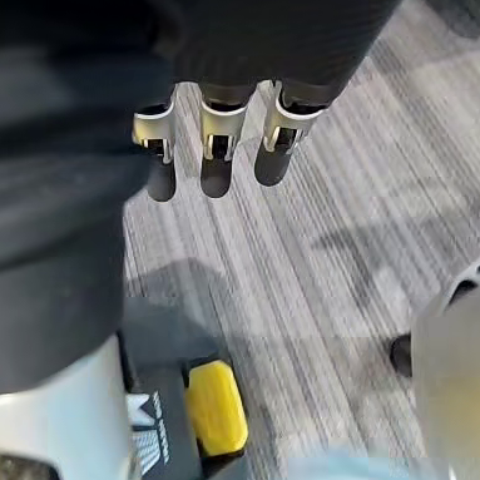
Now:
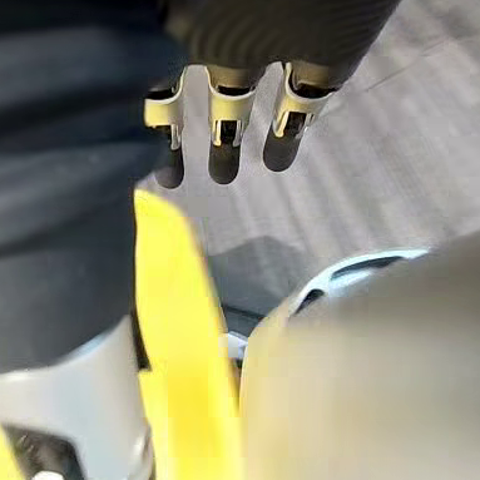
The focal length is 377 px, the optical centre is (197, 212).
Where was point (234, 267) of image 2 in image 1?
[158, 289]
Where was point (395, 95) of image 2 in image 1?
[324, 127]
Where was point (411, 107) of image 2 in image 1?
[336, 138]
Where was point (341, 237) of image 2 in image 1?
[261, 263]
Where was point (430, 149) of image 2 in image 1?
[350, 184]
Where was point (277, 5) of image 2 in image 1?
on the gripper
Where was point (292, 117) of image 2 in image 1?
on the gripper
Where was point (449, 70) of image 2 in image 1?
[373, 105]
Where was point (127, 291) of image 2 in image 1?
on the gripper
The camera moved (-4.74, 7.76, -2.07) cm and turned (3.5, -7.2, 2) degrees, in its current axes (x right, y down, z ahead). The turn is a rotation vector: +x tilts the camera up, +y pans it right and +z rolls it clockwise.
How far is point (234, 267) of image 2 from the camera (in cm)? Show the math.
Match in image 1: (158, 289)
Lens distortion: small
Corrected for the turn = (158, 289) rotated by (-3.5, 7.2, -2) degrees = (208, 313)
Parallax in y = 313 − 267 = 46 px
Pixels from centre = 313 − 212 = 101 px
Depth = (focal length × move down − pixels from centre × move ahead) ÷ parallax = (377 × 7.76 − 101 × (-2.07)) ÷ 46 = (2925.52 − (-209.07)) ÷ 46 = 3134.59 ÷ 46 = 68.1 cm
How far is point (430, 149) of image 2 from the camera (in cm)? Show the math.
Match in image 1: (350, 184)
Lens distortion: small
Corrected for the turn = (350, 184) rotated by (-3.5, 7.2, -2) degrees = (407, 200)
Parallax in y = 200 − 149 = 51 px
Pixels from centre = 200 − 212 = -12 px
Depth = (focal length × move down − pixels from centre × move ahead) ÷ parallax = (377 × 7.76 − (-12) × (-2.07)) ÷ 51 = (2925.52 − 24.84) ÷ 51 = 2900.68 ÷ 51 = 56.9 cm
